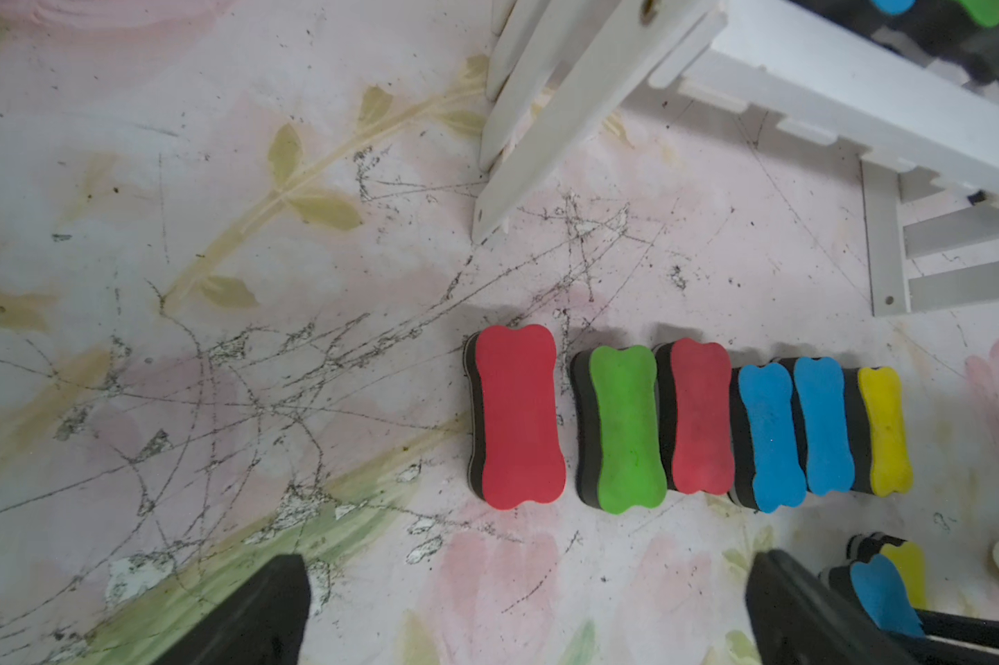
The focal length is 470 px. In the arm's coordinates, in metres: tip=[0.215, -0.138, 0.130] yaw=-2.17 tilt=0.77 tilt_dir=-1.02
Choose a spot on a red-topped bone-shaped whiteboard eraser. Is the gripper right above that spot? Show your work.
Red-topped bone-shaped whiteboard eraser: pixel (516, 469)
Where the gripper would land: (431, 501)
Error right in the picture ~ 0.031 m
Error up in the picture ~ 0.013 m
Picture right, in the arm's axes = (cos(yaw), sin(yaw)) = (cos(-2.17), sin(-2.17)) = (-0.564, -0.826)
Picture up, in the arm's axes = (-sin(yaw), cos(yaw)) = (0.826, -0.564)
Move = error right * picture right + error up * picture up = 0.031 * (-0.564, -0.826) + 0.013 * (0.826, -0.564) = (-0.007, -0.033) m
Goal = tip + move = (0.215, -0.138) + (-0.007, -0.033) = (0.208, -0.171) m
Distance to move = sqrt((-0.007)**2 + (-0.033)**2) = 0.034 m
Lined up (within 0.02 m)? 0.034 >= 0.02, so no
